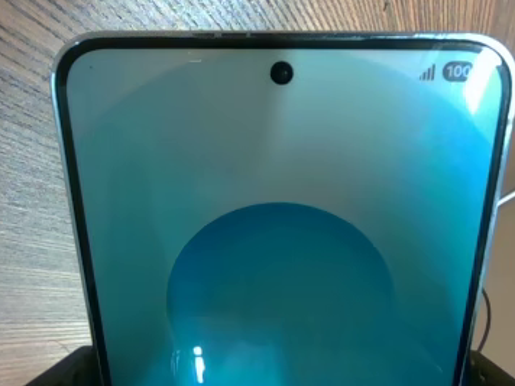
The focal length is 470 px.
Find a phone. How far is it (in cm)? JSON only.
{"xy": [285, 156], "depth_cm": 7.4}
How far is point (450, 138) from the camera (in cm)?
7.3
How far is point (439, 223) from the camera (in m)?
0.08
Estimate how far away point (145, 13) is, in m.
0.12
